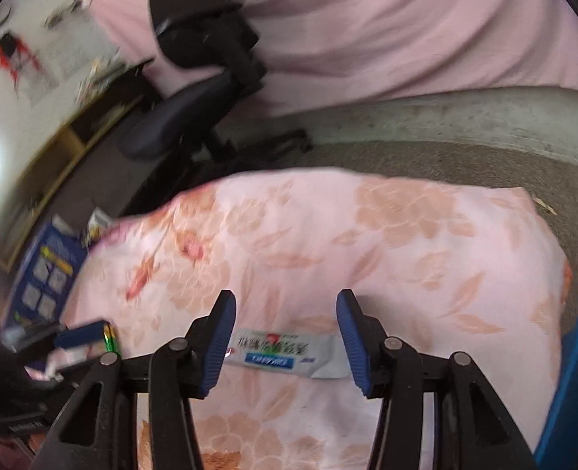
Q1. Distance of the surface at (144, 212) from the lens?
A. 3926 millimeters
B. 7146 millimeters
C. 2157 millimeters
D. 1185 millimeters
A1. D.

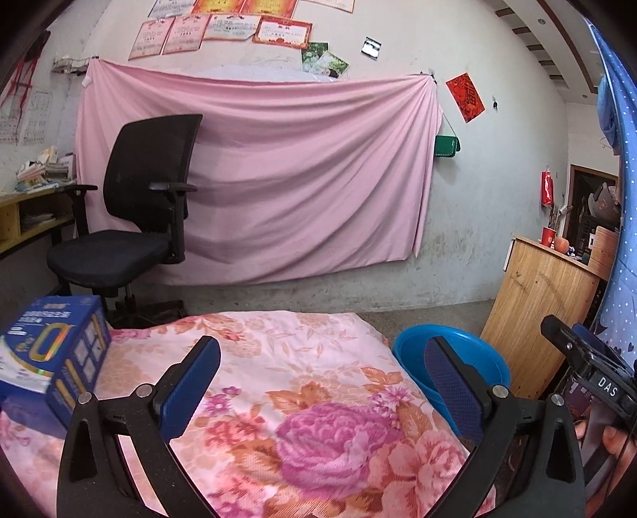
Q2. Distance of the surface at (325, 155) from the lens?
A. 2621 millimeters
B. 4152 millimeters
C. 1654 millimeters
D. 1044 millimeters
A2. D.

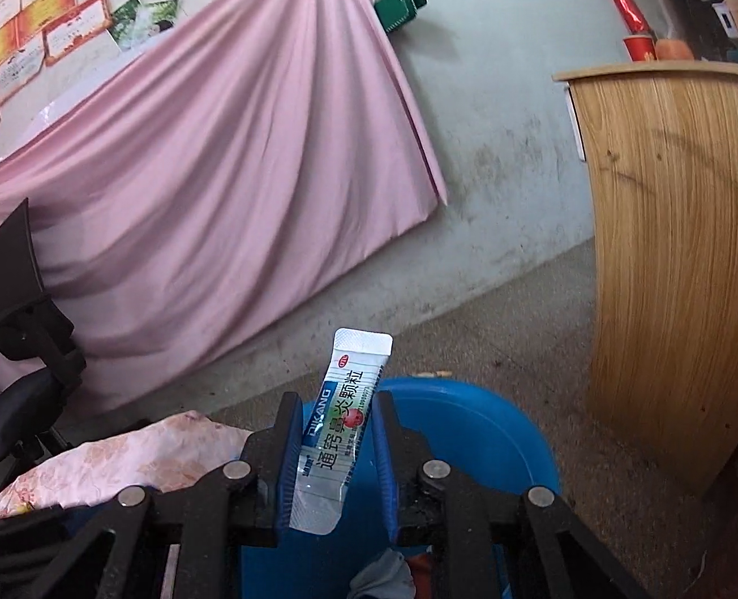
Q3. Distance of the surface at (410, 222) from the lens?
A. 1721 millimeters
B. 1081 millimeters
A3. B.

